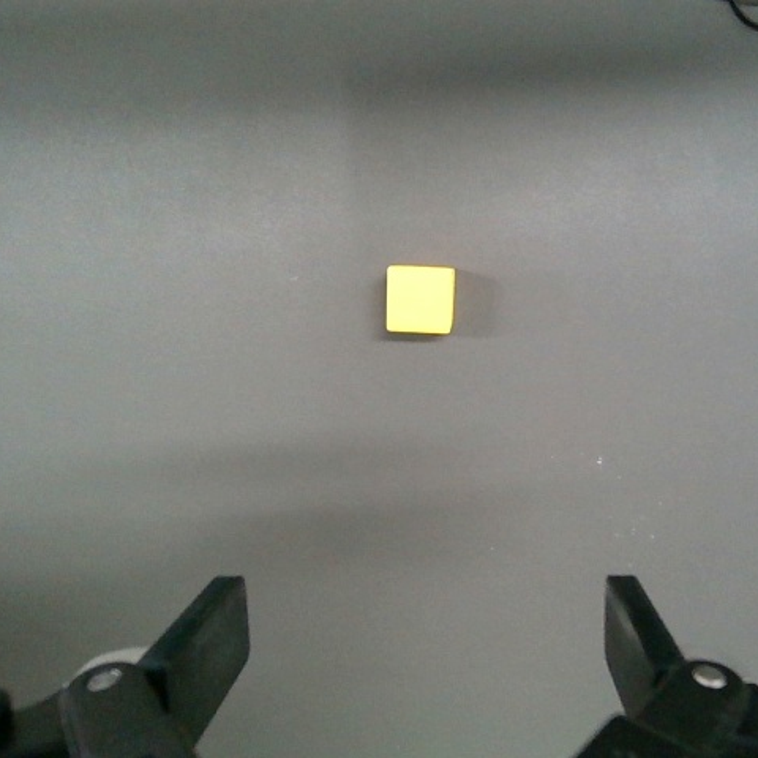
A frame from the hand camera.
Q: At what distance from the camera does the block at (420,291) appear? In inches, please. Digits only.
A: 18.5
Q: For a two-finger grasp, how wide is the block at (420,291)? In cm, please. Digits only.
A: 5.1
